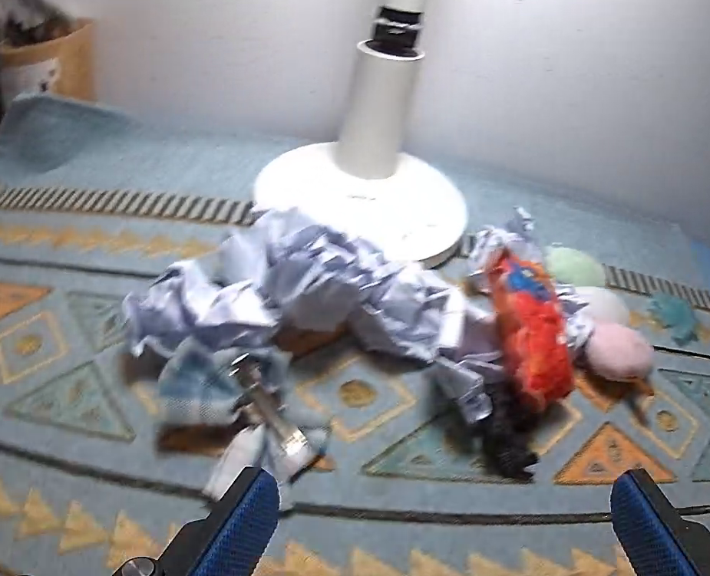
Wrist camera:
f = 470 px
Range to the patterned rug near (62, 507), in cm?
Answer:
16.8
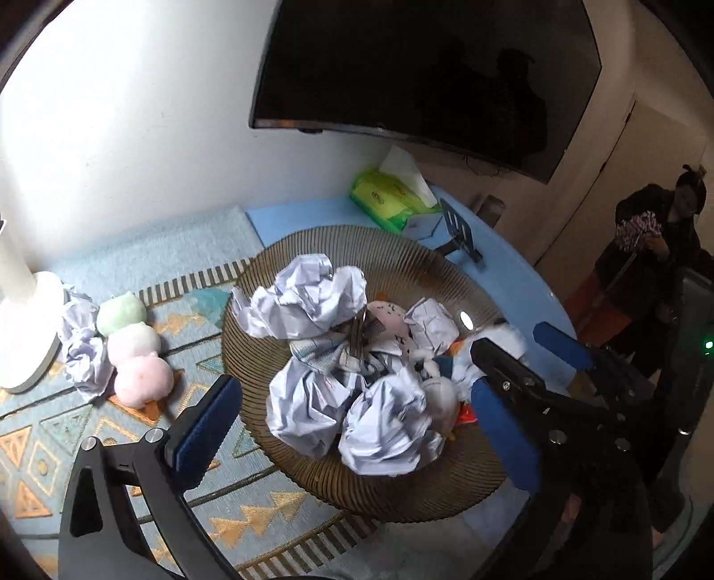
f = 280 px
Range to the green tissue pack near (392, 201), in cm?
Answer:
38.2
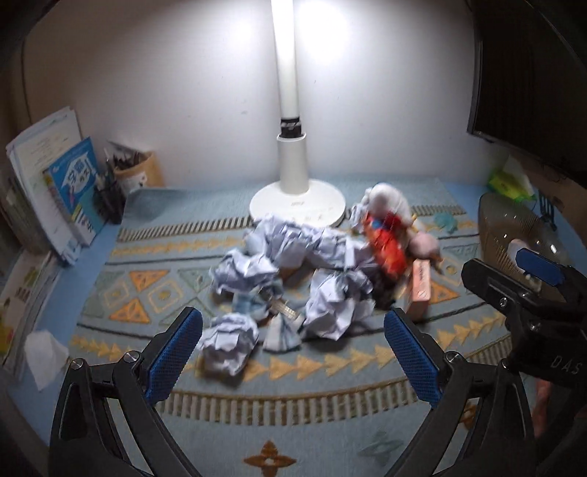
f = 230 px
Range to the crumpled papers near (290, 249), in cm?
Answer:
22.8
